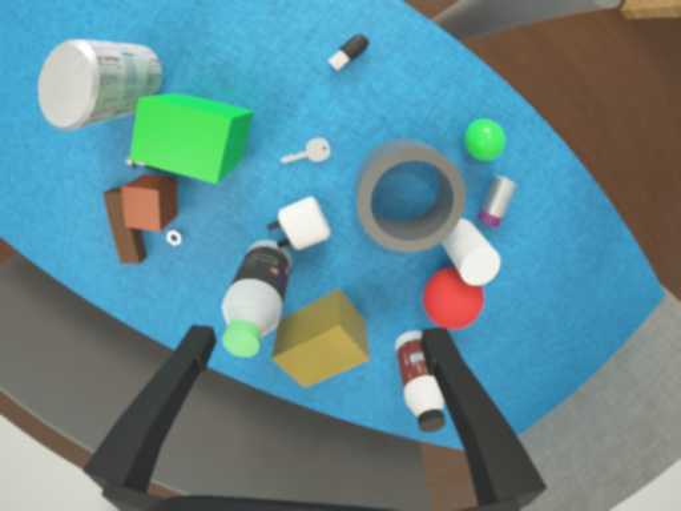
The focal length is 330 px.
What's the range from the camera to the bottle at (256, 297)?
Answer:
26.8 cm
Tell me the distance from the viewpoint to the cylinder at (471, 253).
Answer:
28.5 cm
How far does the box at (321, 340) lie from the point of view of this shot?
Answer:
33.2 cm
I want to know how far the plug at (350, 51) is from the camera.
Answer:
25.1 cm
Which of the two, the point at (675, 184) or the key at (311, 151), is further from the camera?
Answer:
the point at (675, 184)
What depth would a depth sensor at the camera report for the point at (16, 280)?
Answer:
50.5 cm
